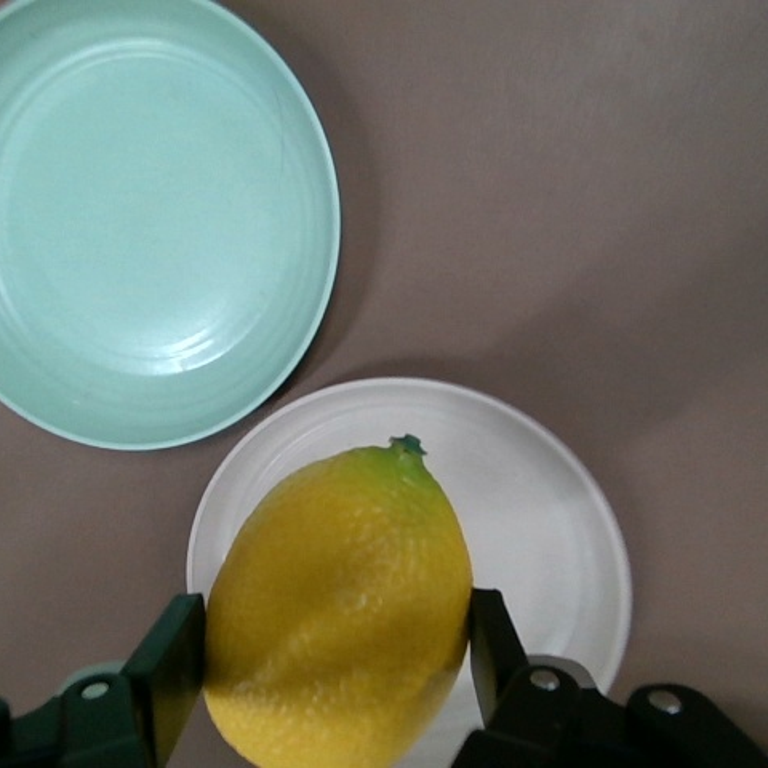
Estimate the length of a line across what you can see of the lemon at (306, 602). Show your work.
Real span ≈ 5.9 cm
Opposite edges: (208, 602), (469, 602)
Span in the image = 469 - 208 = 261 px
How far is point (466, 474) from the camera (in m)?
0.261
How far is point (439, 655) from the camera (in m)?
0.130
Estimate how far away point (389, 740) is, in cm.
12.6
